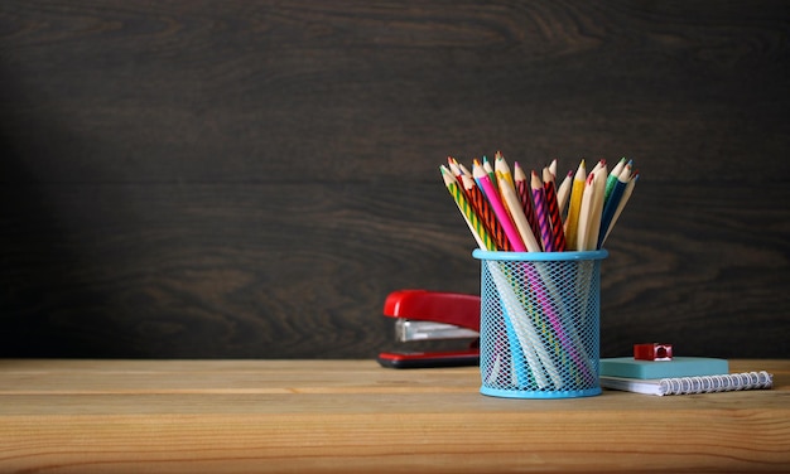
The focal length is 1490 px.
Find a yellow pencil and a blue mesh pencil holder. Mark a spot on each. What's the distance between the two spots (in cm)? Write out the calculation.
Yellow pencil: at (576, 206), depth ≈ 102.0 cm
Blue mesh pencil holder: at (540, 323), depth ≈ 100.7 cm
Gap in the image plane ≈ 8.3 cm
Depth gap = 102.0 - 100.7 = 1.3 cm
Total distance = √(gap in the image plane² + depth gap²) = √(8.3² + 1.3²) = 8.4 cm
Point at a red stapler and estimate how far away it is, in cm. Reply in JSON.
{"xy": [433, 327], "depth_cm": 124.0}
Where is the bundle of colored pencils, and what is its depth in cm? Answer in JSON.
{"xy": [538, 204], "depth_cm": 100.5}
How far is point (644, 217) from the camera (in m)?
1.364
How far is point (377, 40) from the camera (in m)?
1.366
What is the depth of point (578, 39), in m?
1.367
